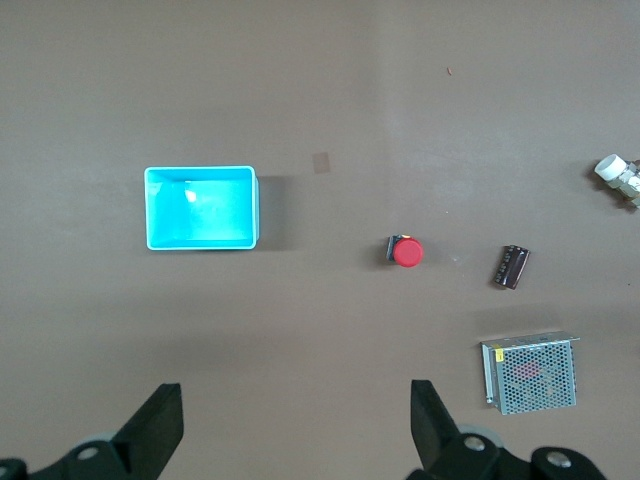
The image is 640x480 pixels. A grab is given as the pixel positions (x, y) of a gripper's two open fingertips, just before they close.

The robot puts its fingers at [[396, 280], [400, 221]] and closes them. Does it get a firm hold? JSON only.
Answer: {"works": true}

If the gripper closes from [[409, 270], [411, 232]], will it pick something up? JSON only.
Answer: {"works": true}

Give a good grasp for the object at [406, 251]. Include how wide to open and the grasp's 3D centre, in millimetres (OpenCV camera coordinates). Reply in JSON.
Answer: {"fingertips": [[395, 270], [411, 231]], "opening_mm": 58, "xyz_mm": [111, 10, 535]}

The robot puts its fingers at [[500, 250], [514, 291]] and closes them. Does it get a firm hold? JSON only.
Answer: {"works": false, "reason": "slips"}

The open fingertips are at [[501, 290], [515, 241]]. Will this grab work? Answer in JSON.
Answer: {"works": true}

